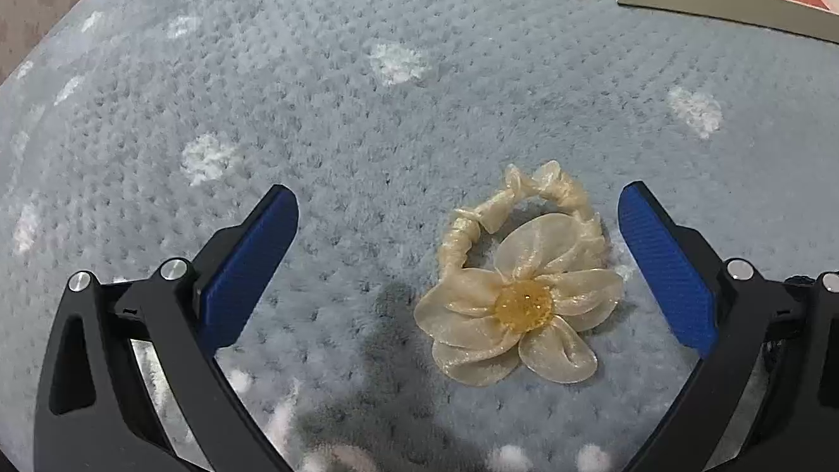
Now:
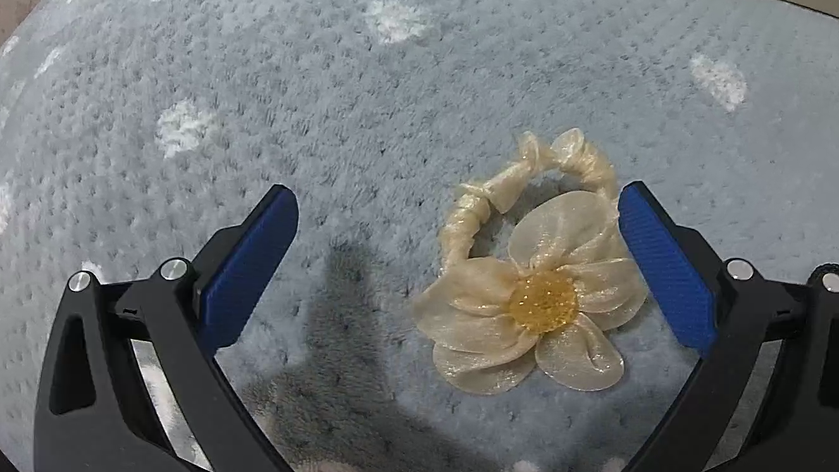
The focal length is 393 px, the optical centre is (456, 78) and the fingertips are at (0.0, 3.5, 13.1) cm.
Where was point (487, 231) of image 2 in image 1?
[477, 248]
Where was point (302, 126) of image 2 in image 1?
[316, 159]
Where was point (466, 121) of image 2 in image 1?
[460, 154]
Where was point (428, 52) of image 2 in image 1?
[426, 93]
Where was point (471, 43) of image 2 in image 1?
[465, 84]
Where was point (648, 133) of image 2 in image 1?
[625, 162]
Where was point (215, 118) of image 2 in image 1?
[237, 150]
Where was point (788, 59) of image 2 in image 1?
[766, 86]
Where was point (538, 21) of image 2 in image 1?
[526, 61]
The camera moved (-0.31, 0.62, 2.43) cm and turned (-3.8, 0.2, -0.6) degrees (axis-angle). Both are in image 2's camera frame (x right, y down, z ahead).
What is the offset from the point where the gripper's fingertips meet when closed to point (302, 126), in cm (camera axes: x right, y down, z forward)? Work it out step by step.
Same point in image 1: (316, 159)
Lens distortion: small
Corrected for the turn = (316, 159) rotated by (3.8, -0.2, 0.6) degrees = (315, 131)
Disparity in x = 315 − 302 = 13 px
Pixels from centre = 315 − 456 = -141 px
Depth = (focal length × move right − pixels from centre × move ahead) ÷ disparity = (393 × (-0.31) − (-141) × 2.43) ÷ 13 = (-121.83 − (-342.63)) ÷ 13 = 220.8 ÷ 13 = 17.0 cm
Right of the camera ≈ -7.1 cm
Down from the camera ≈ 2.2 cm
From the fingertips = (right, down, depth) − fingertips = (-7.1, 2.2, 17.0) − (0.0, 3.5, 13.1) = (-7.1, -1.3, 3.9) cm
Between the fingers? no
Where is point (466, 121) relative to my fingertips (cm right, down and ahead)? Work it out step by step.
Same point in image 1: (460, 154)
Lens distortion: small
Corrected for the turn = (460, 154) rotated by (3.8, -0.2, 0.6) degrees = (458, 127)
Disparity in x = 458 − 466 = -8 px, too small to triangulate
Depth by eye ≈ 16.8 cm
Right of the camera = (x − centre x) × depth ÷ focal length = (466 − 456) × 16.8 ÷ 393 = 0.4 cm
Down from the camera = (y − centre y) × depth ÷ focal length = (121 − 78) × 16.8 ÷ 393 = 1.8 cm
From the fingertips = (right, down, depth) − fingertips = (0.4, 1.8, 16.8) − (0.0, 3.5, 13.1) = (0.4, -1.7, 3.7) cm
Between the fingers? no
